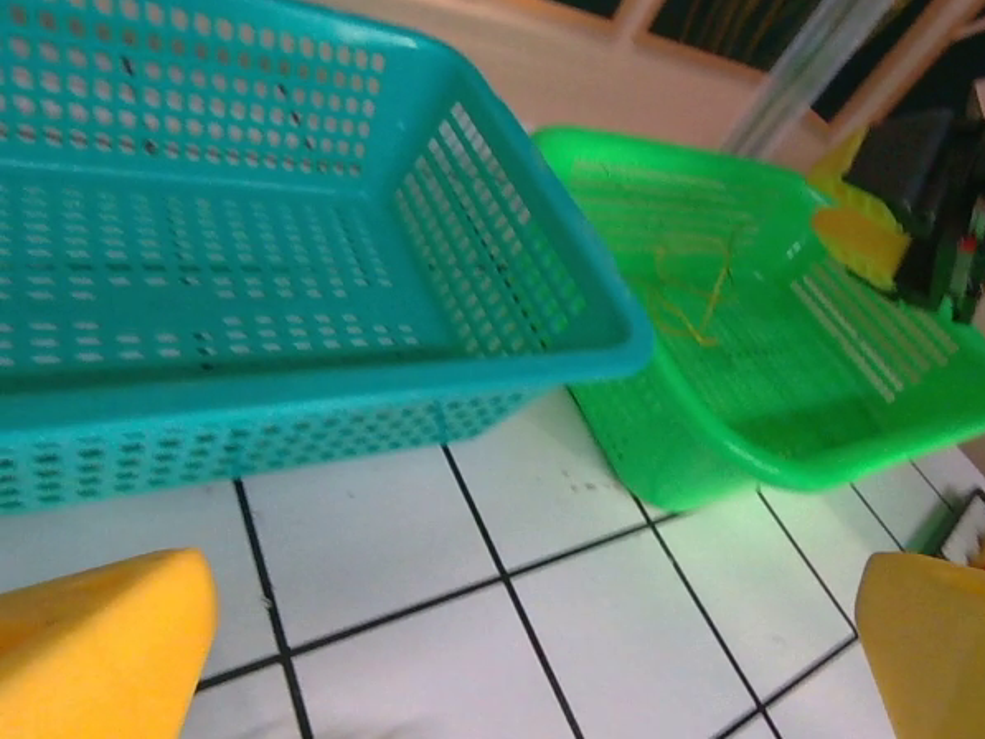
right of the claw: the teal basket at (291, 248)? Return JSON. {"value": false}
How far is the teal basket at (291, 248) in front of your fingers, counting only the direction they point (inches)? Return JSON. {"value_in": 11.3}
